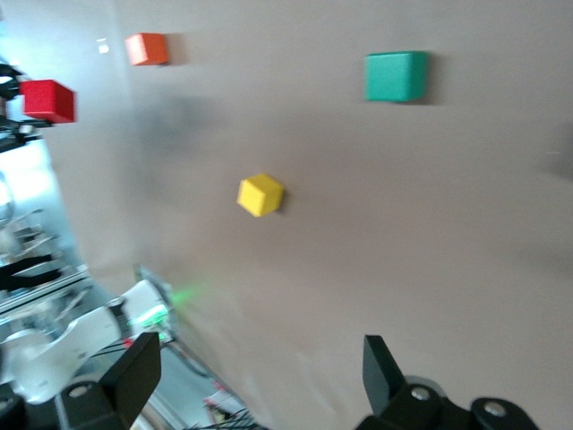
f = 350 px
Q1. Is the green cube less than 60 centimeters from where the fingers end? (yes/no)
A1. Yes.

